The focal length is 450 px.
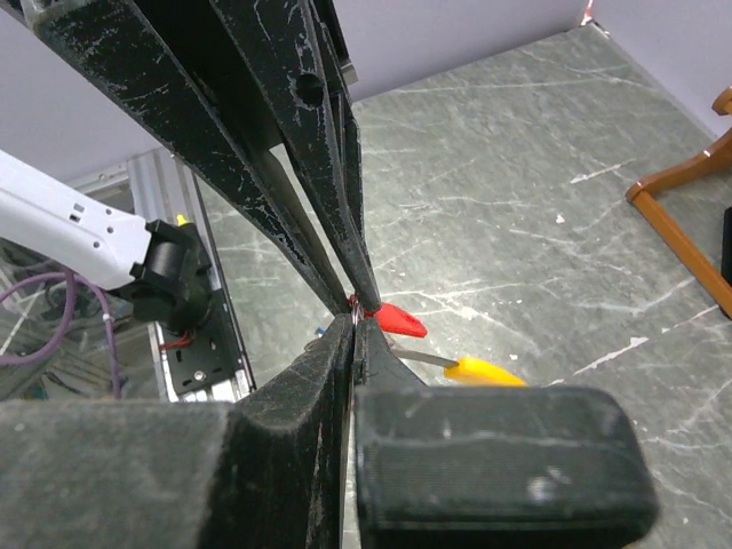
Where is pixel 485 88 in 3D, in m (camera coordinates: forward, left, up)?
(0.714, -0.177, 0.291)

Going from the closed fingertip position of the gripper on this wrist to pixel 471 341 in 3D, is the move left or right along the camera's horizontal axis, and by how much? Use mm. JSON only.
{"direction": "right", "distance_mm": 116}

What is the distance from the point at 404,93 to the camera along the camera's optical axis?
721mm

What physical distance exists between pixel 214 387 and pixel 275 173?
42.4 cm

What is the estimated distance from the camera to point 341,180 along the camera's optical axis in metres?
0.137

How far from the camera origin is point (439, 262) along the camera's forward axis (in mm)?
572

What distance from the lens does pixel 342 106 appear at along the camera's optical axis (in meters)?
0.153

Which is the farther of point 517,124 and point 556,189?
point 517,124

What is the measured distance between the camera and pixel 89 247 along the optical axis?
37.6 centimetres

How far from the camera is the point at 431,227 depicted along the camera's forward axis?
59.7 cm

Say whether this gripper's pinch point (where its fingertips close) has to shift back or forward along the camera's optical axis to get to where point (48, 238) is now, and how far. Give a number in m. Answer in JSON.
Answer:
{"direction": "forward", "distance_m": 0.211}

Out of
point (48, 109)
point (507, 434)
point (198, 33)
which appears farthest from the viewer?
point (48, 109)

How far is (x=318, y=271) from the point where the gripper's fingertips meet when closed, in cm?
2.3

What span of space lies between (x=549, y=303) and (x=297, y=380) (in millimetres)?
500

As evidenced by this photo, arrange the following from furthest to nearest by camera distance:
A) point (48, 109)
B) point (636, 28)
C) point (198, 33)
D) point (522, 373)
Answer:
point (636, 28) > point (48, 109) > point (522, 373) > point (198, 33)

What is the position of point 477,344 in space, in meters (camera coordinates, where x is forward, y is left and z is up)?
(0.518, -0.119, -0.085)

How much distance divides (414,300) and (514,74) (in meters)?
0.434

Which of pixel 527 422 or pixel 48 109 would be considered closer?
pixel 527 422

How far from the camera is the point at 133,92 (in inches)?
4.31

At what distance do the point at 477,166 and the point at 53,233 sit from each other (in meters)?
0.508

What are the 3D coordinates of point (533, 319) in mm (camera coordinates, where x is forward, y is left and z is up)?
(529, -187, -57)

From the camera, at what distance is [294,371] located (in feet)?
0.319

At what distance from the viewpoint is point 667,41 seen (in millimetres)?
676

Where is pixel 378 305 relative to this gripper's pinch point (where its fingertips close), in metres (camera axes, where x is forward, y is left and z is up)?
(0.013, -0.004, 0.004)

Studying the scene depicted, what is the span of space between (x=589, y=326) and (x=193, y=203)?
545mm

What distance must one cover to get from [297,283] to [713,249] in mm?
520

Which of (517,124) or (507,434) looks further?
(517,124)
